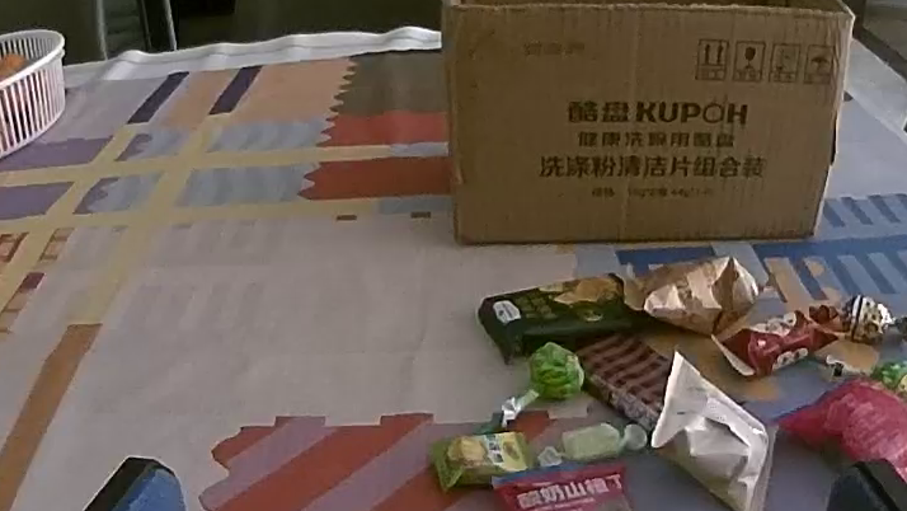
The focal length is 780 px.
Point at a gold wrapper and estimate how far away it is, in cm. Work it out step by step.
Pixel: (708, 299)
Edge pixels: (634, 309), (759, 289)
Size in the image = √((759 - 634)² + (309 - 289)²) = 127 px
Actual size ≈ 6.4 cm
Distance = focal length · actual size / size in the image = 780 · 6.4 / 127 = 39.3 cm
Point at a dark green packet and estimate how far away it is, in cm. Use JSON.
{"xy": [574, 310], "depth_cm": 40.2}
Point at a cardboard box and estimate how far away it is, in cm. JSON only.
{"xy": [644, 92], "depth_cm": 42.5}
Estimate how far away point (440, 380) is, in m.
0.380
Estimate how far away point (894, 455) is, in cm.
29.2
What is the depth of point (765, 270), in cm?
45.6
